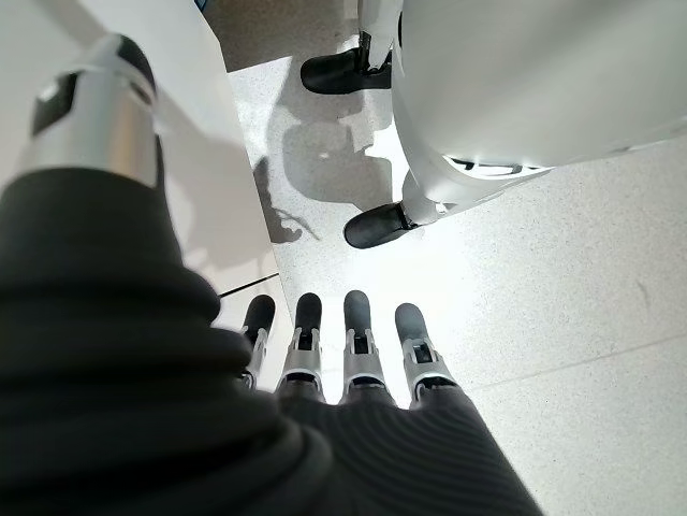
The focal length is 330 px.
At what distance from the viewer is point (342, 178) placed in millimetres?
630

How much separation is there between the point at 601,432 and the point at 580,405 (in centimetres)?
4.9

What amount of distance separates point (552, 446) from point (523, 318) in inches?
8.06

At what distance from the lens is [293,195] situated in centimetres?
62.7

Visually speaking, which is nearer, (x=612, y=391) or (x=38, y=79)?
(x=38, y=79)

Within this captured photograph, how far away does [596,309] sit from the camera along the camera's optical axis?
62.5 cm

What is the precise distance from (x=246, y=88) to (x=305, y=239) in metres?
0.304

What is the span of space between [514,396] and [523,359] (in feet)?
0.207

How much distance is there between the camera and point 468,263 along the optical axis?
624 millimetres

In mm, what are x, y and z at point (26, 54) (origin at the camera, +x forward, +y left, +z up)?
(158, 135, 85)

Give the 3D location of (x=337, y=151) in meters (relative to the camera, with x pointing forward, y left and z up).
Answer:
(0.634, -0.032, 0.166)

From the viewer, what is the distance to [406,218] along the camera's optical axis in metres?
0.580

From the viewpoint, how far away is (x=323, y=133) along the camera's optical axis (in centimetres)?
63.6

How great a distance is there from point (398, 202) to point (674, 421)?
1.951 feet

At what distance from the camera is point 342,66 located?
0.605 metres

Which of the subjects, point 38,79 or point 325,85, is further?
point 325,85

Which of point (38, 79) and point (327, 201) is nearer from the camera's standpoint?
point (38, 79)

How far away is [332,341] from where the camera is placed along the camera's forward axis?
1.975 ft

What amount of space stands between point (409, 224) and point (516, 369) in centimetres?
31.1

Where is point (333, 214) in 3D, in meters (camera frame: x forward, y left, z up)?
(0.625, -0.024, 0.046)

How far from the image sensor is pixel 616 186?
2.134ft
